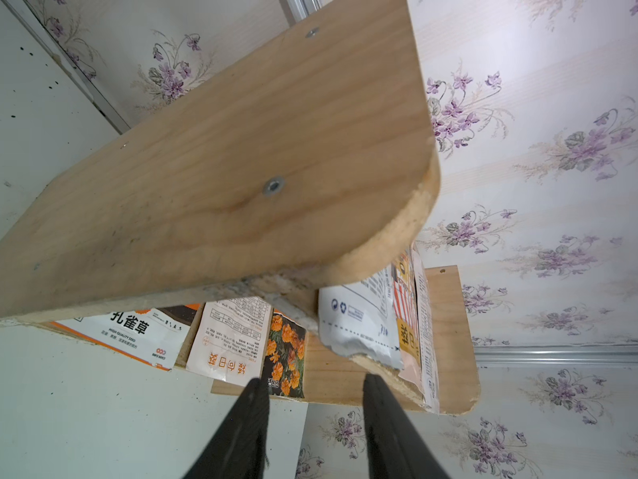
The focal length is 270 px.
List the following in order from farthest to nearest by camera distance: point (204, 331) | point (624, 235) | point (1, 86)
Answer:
point (624, 235), point (1, 86), point (204, 331)

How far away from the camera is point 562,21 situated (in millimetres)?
314

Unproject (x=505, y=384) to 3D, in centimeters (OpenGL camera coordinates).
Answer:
(51.1, -37.2, -74.0)

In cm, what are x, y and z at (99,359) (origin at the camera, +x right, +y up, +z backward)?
(-31.8, -16.2, -39.0)

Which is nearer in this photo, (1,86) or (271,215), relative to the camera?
(271,215)

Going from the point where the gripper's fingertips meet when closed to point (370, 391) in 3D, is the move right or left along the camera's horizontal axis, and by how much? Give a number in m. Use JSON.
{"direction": "right", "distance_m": 0.017}

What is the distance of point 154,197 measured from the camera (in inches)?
6.16

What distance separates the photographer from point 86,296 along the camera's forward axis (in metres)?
0.133

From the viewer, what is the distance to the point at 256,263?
8.6 centimetres

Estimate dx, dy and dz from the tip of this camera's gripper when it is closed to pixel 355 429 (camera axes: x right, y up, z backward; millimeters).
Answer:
(113, -494, -732)

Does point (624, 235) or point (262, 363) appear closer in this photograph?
point (262, 363)

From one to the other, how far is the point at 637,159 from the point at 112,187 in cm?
66.9

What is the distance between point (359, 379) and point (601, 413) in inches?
25.88

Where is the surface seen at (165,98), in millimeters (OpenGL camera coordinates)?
(-261, 223, -451)

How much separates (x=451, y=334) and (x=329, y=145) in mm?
389

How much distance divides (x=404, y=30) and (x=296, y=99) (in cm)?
5.6

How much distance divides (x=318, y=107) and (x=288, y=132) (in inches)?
0.65

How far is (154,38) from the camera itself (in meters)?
0.386

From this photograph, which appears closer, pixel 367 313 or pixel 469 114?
pixel 367 313

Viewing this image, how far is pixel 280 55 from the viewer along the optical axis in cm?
18.0

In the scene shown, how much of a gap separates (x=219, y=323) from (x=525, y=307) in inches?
27.92

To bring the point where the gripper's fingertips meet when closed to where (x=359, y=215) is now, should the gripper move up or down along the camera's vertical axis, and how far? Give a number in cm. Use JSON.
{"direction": "up", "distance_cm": 5.6}

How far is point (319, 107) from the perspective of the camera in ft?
0.388

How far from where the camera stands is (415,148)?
78 mm

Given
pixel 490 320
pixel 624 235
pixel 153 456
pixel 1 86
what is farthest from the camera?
pixel 490 320

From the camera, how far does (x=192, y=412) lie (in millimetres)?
503

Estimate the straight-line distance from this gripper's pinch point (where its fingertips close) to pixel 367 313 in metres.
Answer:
0.054
